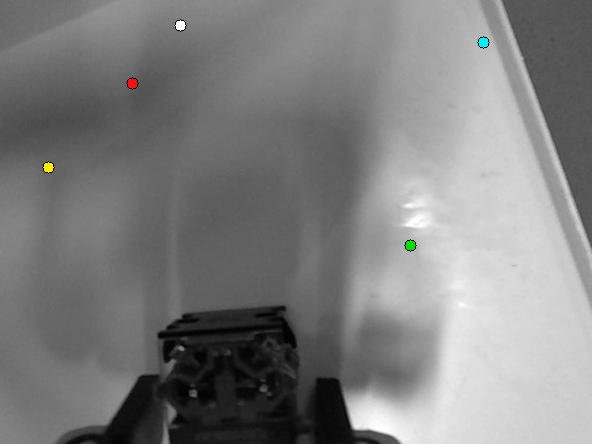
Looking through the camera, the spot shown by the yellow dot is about 152 mm away.
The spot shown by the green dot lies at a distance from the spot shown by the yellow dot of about 112 mm.
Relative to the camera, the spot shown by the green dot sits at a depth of 151 mm.
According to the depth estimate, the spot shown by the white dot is 148 mm from the camera.
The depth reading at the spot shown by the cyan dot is 145 mm.
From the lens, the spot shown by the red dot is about 150 mm away.
